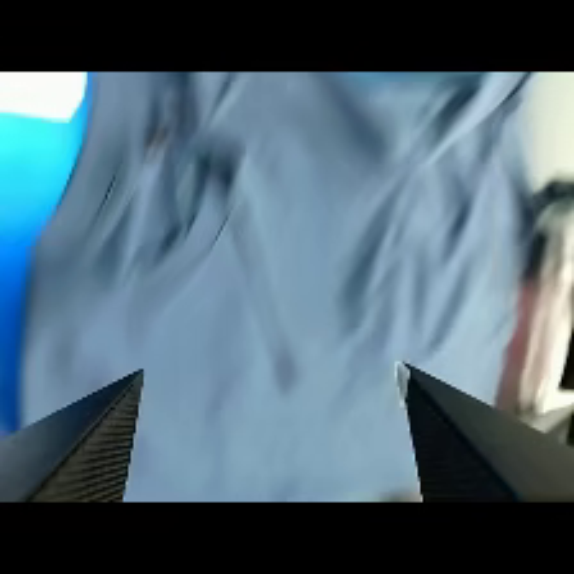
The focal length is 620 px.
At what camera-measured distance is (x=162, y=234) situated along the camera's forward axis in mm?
290

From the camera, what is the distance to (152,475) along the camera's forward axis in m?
0.322

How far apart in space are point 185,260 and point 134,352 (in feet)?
0.168

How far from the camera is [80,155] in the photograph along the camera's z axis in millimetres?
252

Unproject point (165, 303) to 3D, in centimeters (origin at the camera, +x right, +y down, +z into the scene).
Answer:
(-5.0, 0.3, 30.1)

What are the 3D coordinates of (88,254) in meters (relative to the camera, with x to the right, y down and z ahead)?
(-0.077, -0.018, 0.264)

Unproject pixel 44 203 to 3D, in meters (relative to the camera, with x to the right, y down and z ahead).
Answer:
(-0.089, -0.037, 0.246)

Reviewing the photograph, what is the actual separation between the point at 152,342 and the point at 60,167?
0.312 ft

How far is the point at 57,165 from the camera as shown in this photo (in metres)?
0.246

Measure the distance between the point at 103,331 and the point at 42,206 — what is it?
6.4 centimetres

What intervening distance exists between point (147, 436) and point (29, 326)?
0.302 ft

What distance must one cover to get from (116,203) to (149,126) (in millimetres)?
37

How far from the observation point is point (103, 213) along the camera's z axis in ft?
0.871

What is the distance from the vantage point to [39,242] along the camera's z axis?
24.8 cm

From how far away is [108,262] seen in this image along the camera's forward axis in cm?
27.3

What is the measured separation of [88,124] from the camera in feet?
0.822

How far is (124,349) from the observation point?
289 mm

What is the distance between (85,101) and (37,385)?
0.120 meters
